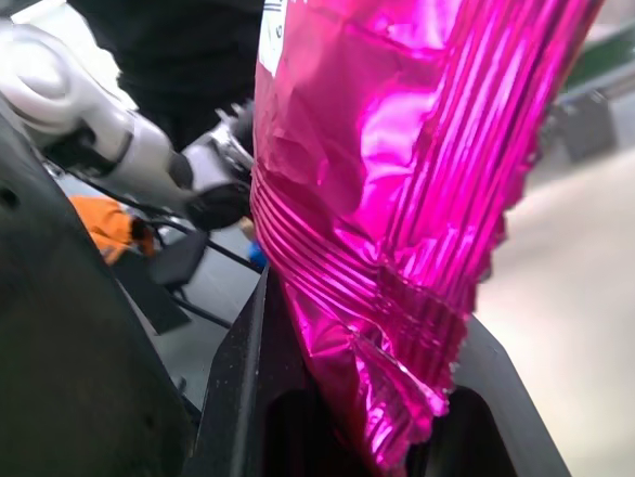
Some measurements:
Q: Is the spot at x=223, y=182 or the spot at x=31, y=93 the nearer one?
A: The spot at x=31, y=93.
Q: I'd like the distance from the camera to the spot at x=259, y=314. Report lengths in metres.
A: 0.065 m.
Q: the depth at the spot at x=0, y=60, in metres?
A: 0.236 m.
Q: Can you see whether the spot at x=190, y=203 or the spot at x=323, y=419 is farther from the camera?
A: The spot at x=190, y=203.
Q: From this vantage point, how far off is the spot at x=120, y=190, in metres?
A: 0.337 m.
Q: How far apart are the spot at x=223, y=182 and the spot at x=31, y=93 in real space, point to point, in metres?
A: 0.169 m.
